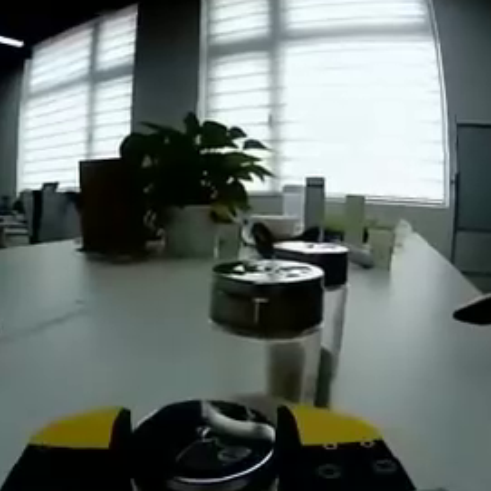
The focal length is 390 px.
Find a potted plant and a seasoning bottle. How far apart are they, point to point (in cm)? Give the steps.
Potted plant: pixel (192, 169), depth: about 92.7 cm
Seasoning bottle: pixel (330, 256), depth: about 24.2 cm
Gap across the image: about 22.1 cm
Depth gap = 92.7 - 24.2 = 68.5 cm
Total distance = sqrt(gap across the image^2 + depth gap^2) = sqrt(22.1^2 + 68.5^2) = 72.0 cm
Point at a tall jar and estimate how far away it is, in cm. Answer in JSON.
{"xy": [265, 299], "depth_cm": 15.9}
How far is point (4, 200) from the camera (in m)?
3.385
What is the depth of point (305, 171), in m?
2.394
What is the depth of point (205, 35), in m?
2.590
